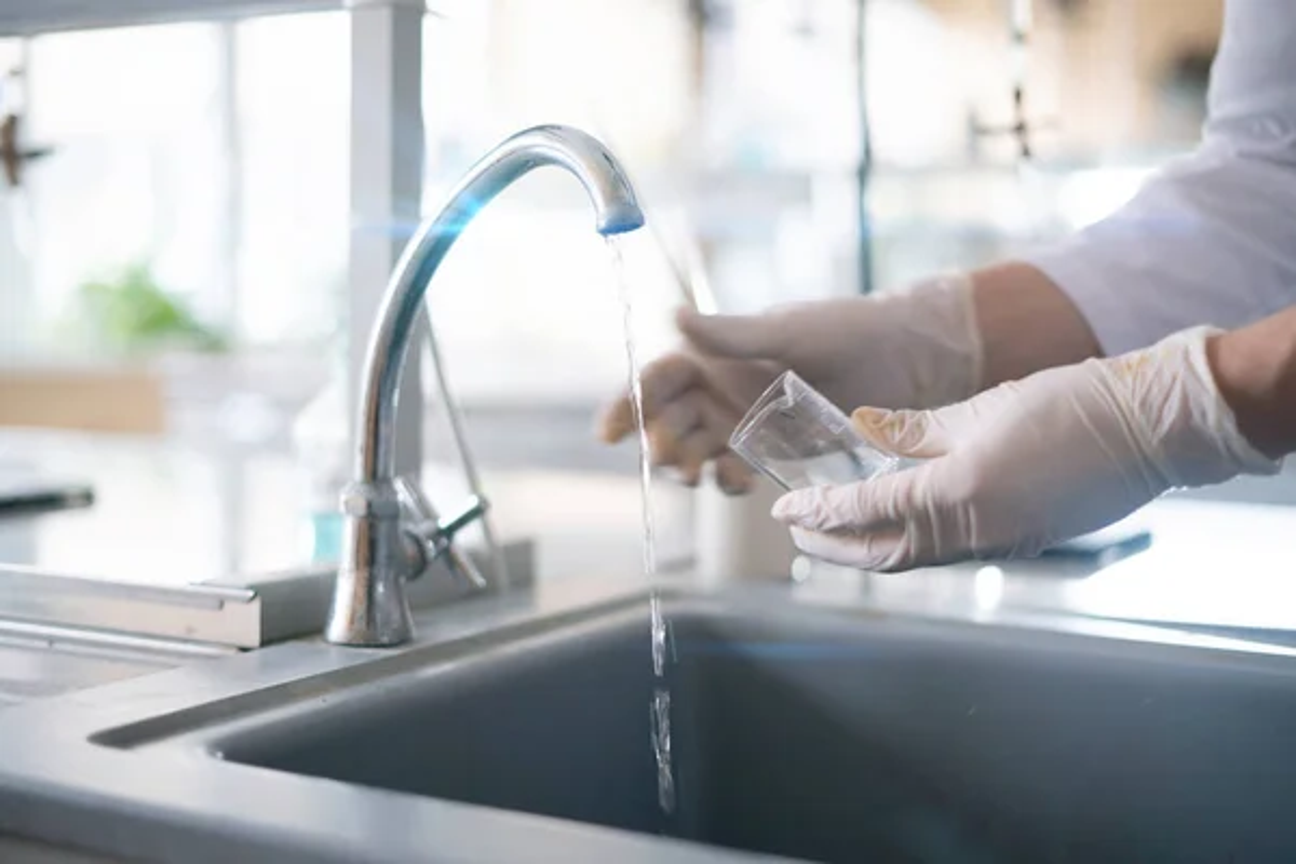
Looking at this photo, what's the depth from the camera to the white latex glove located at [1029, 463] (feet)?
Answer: 3.4
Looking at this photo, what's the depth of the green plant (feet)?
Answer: 12.7
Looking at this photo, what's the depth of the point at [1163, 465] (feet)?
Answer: 3.4
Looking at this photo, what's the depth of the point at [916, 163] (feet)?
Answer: 11.3
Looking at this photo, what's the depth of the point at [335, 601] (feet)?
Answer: 3.7
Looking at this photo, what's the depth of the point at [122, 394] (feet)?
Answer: 13.1
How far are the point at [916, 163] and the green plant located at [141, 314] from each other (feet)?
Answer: 4.3
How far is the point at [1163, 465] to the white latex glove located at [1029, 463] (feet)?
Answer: 0.2
